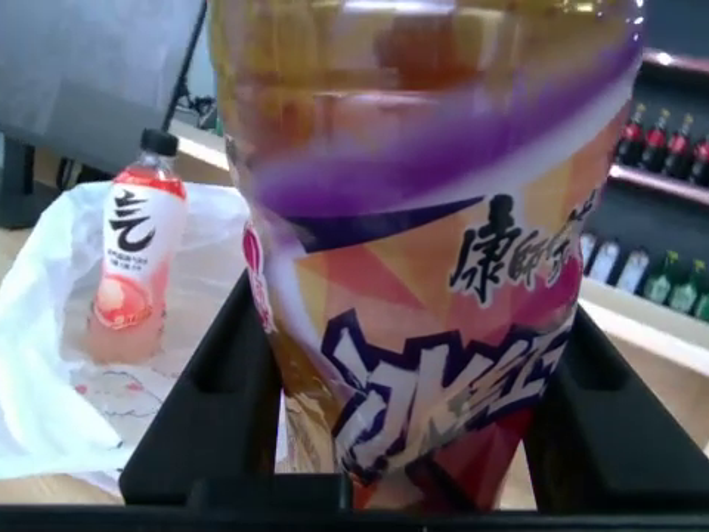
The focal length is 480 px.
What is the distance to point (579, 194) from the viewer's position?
0.07 m

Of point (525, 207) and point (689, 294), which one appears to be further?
point (689, 294)

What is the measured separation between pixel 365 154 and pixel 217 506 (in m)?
0.05

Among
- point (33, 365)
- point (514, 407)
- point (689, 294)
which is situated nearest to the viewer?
point (514, 407)

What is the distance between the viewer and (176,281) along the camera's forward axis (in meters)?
0.51

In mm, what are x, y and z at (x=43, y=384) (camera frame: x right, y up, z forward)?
(-207, -79, 321)

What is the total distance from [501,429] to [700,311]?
5.898ft

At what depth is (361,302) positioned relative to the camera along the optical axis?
6.8 cm

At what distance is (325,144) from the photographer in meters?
0.06

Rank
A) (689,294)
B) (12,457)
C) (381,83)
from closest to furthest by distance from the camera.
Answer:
(381,83)
(12,457)
(689,294)

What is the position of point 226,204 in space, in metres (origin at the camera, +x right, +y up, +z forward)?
(-0.119, 0.057, 0.449)

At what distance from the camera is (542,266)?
67mm

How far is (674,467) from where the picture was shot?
0.07 metres

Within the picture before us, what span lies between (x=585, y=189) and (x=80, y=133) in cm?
73.5

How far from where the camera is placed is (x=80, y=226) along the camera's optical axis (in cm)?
41.3

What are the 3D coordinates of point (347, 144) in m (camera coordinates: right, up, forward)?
(-0.001, 0.014, 0.057)

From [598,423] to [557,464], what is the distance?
0.038ft

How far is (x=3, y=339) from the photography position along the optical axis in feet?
1.05

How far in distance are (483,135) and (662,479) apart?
0.05 m

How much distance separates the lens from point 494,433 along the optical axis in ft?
0.27

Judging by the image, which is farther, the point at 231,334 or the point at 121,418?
the point at 121,418

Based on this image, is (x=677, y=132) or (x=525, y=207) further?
(x=677, y=132)
